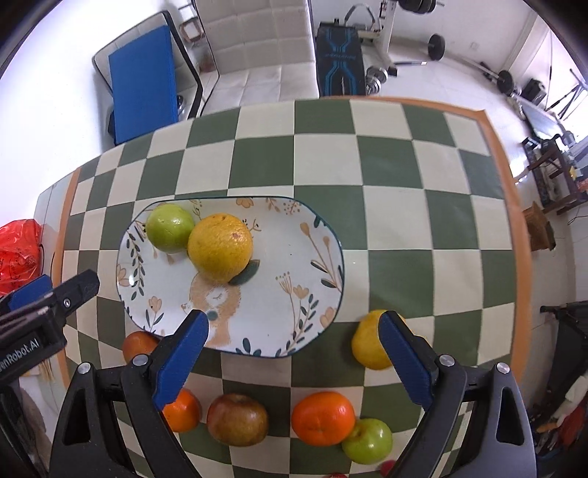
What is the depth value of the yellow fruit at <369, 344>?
172 mm
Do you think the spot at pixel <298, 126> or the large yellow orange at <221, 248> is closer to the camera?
the large yellow orange at <221, 248>
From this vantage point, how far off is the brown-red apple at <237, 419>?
165 mm
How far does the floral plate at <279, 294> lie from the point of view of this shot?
225 mm
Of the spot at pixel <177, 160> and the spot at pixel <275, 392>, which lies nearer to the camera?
the spot at pixel <275, 392>
